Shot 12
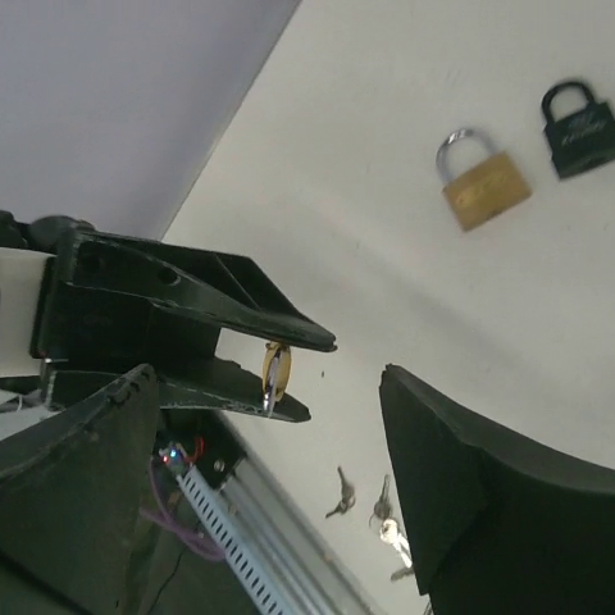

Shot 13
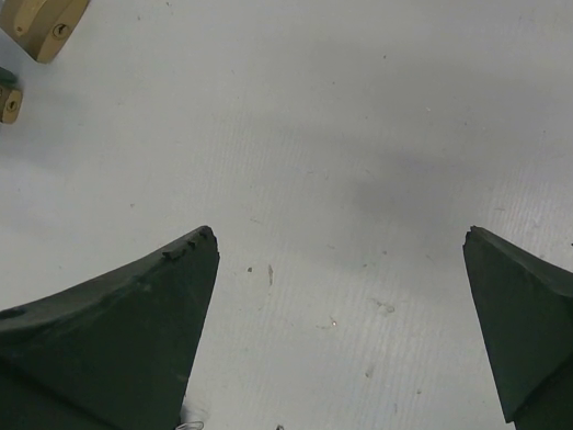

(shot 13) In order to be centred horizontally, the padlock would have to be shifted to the right.
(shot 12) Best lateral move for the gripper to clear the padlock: left.
